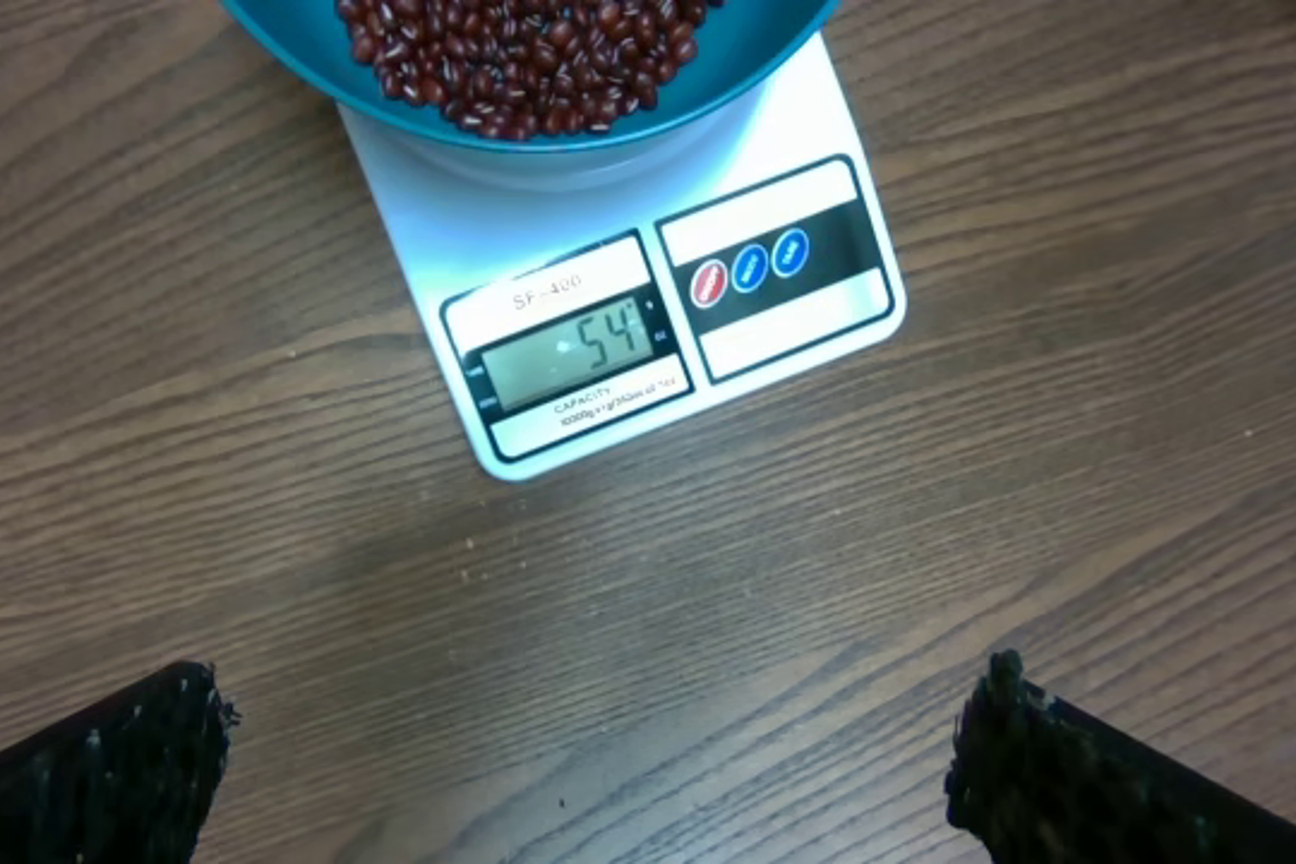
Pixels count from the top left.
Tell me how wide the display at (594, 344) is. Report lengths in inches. 0.8 inches
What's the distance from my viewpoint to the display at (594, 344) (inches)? 9.8 inches
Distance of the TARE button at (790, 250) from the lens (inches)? 10.0 inches
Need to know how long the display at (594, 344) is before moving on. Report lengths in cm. 5.1 centimetres
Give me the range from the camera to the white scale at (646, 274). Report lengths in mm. 249 millimetres
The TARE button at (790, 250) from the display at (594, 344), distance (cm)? 7.1 centimetres
